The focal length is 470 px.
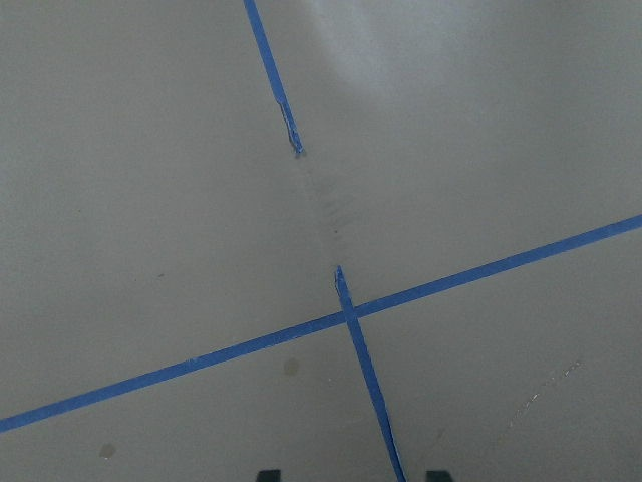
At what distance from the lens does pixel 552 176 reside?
0.406 metres

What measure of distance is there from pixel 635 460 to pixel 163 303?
40.0cm

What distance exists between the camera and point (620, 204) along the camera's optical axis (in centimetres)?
40.1

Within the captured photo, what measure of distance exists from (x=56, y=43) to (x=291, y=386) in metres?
0.381

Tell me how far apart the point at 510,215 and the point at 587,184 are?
7.4 centimetres

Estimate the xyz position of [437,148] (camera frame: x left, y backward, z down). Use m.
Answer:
(-0.103, -0.413, -0.085)

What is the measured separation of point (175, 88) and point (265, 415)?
0.297 m

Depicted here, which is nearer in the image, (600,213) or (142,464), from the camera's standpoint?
(142,464)

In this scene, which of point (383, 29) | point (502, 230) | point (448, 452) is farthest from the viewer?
point (383, 29)

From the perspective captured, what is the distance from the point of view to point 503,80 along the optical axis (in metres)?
0.423

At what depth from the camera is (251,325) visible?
0.388 meters

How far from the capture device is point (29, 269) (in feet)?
1.305

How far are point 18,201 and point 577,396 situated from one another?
1.637ft

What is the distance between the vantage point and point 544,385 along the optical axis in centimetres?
37.6

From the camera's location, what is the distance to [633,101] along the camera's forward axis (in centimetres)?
41.7

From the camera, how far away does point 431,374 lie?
1.243 ft

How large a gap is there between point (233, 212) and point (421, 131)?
7.15 inches

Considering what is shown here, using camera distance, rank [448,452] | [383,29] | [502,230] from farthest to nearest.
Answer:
1. [383,29]
2. [502,230]
3. [448,452]

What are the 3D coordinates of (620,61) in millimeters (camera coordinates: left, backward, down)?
(-274, -425, -167)

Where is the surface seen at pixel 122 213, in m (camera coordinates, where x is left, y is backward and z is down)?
(0.173, -0.405, -0.026)

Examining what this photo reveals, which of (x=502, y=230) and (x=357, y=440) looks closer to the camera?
(x=357, y=440)

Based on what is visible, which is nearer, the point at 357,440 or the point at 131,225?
the point at 357,440

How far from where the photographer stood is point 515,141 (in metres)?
0.413
